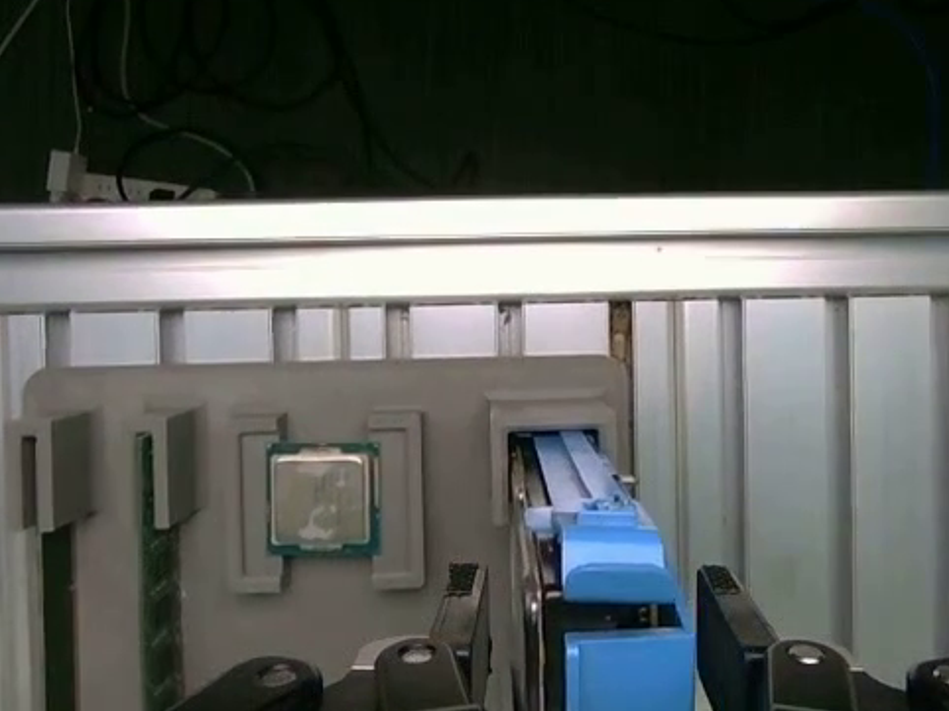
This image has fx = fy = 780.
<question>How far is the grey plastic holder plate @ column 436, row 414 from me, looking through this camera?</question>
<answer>26.6 cm</answer>
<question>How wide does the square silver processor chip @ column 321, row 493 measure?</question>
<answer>3.4 cm</answer>
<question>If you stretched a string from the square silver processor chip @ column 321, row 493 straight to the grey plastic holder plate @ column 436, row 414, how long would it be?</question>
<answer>4.5 cm</answer>
